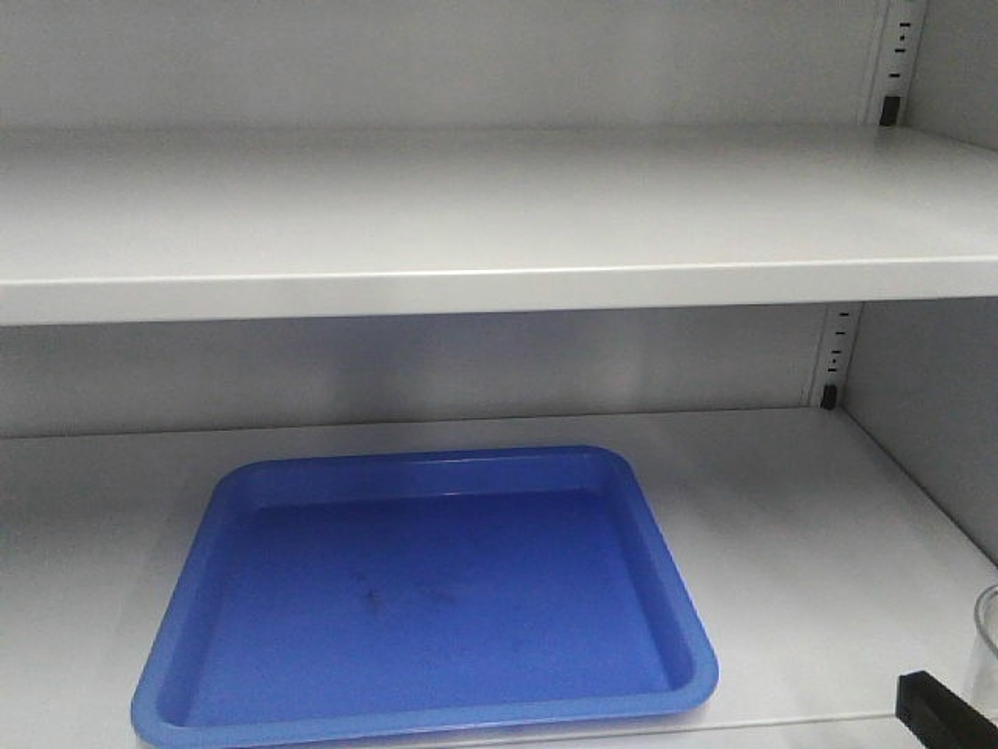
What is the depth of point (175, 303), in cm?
31.6
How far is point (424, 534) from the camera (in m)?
0.599
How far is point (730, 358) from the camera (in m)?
0.765
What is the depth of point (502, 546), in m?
0.583
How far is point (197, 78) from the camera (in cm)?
61.7
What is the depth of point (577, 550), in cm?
58.1
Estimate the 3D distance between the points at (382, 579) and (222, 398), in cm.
29.3
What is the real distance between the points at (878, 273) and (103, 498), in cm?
60.1
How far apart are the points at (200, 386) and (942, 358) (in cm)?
65.6
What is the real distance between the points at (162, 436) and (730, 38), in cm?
62.2
